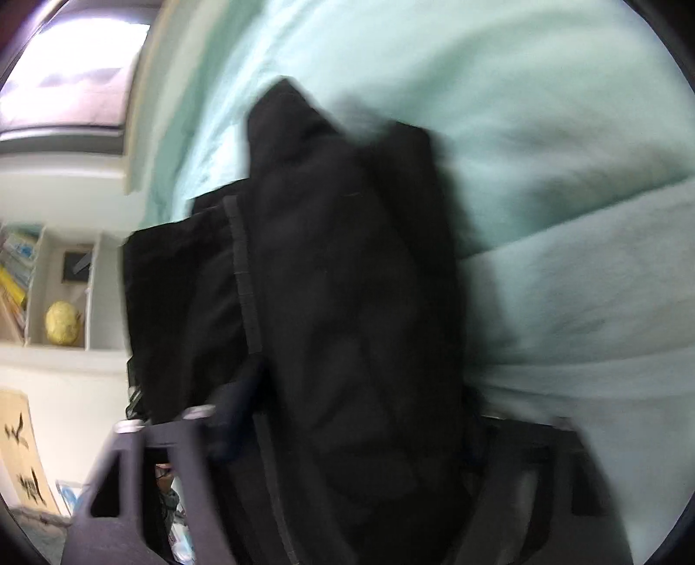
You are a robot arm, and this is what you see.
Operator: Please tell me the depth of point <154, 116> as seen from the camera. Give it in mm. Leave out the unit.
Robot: 528
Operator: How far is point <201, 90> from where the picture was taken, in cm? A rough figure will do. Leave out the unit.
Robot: 42
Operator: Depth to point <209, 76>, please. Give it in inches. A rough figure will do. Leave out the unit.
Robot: 15
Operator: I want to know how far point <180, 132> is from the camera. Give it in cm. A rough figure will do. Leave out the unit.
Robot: 56
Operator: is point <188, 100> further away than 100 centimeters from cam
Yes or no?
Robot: No.
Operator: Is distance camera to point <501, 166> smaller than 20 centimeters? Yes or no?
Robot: Yes.
